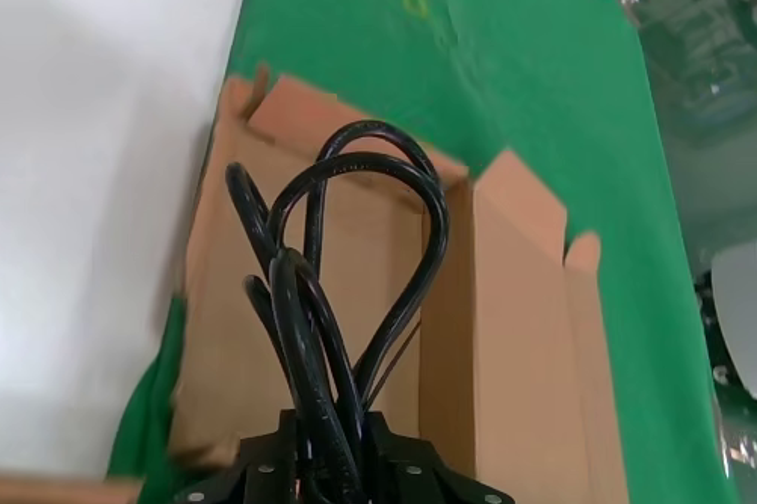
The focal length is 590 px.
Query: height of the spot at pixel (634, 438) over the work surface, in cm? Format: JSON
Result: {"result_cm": 0.0}
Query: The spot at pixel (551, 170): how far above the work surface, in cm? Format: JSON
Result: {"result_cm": 0.0}
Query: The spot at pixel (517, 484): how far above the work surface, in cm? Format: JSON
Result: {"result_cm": 3.6}
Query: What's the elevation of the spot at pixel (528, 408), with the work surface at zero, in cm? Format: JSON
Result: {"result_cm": 2.8}
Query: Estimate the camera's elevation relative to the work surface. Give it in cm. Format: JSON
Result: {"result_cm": 34.0}
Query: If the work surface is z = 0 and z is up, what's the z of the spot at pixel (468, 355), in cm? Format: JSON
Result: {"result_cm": 4.4}
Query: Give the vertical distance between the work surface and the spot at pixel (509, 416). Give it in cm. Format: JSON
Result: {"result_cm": 3.7}
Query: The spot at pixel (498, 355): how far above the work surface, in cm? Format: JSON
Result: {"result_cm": 4.1}
